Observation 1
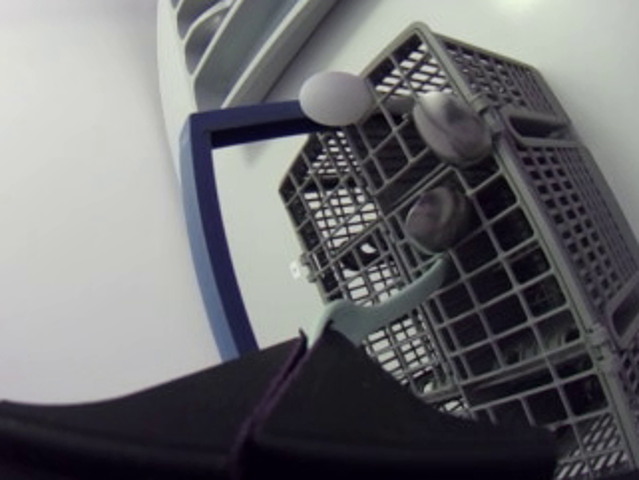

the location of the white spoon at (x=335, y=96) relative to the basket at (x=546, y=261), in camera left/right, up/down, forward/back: 81 millimeters left, 75 millimeters up and 48 millimeters forward
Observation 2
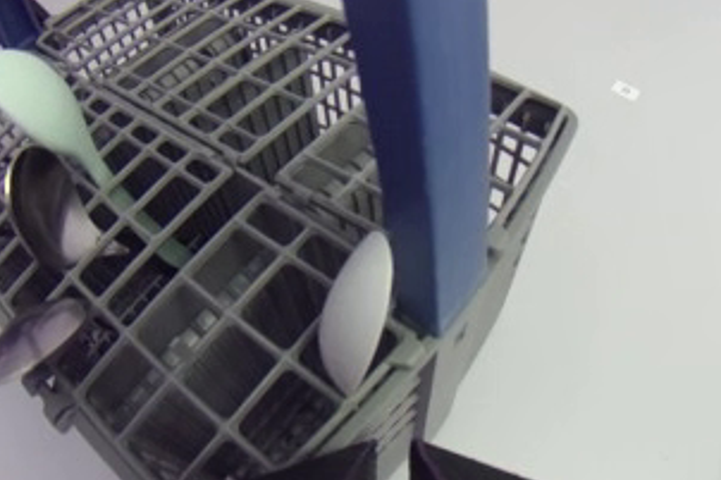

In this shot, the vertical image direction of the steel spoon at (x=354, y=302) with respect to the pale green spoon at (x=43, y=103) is down.
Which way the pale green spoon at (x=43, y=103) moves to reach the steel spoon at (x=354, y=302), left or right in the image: right.
